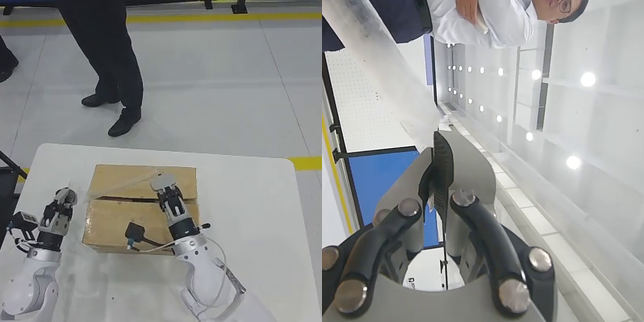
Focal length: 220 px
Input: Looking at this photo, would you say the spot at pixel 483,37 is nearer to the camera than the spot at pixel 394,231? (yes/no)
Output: no
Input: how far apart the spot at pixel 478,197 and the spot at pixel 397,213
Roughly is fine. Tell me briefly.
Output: Roughly 0.03 m in a straight line.
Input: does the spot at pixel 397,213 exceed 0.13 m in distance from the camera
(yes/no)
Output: no
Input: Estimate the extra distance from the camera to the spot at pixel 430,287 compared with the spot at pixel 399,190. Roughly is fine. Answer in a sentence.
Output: The gap is 3.01 m.
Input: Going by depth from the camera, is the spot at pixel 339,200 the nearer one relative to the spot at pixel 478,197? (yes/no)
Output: no
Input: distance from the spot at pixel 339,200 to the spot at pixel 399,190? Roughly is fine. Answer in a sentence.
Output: That's roughly 2.57 m.
